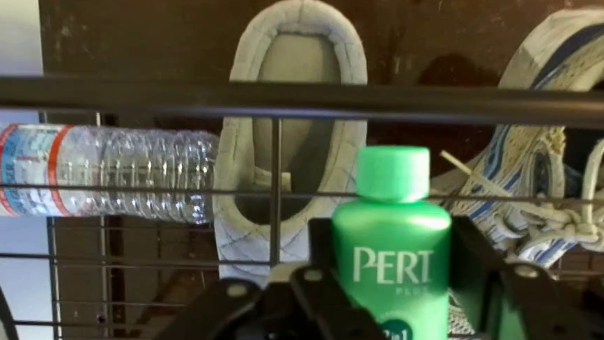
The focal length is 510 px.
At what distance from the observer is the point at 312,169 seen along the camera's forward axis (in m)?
0.336

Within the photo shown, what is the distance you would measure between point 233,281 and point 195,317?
0.015 metres

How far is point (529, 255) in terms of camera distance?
1.015 ft

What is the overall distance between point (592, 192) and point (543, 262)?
0.222 ft

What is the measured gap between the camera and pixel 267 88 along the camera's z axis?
19.9cm

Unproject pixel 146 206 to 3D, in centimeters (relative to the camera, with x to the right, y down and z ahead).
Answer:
(-10.1, 2.4, 33.0)

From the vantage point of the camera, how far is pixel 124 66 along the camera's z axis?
0.509m

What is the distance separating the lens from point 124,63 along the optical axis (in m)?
0.509

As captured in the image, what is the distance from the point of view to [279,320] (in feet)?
0.382

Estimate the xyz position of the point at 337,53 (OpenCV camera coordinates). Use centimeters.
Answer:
(2.2, -7.4, 32.6)

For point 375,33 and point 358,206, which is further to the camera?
point 375,33

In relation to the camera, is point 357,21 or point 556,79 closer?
point 556,79

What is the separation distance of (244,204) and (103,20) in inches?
11.87

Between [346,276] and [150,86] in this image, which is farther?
[150,86]

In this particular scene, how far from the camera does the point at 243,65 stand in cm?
32.2

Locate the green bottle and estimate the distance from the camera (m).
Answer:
(394, 262), 0.151 m

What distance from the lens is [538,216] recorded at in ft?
0.917

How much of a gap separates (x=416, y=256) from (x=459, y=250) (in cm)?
1.4
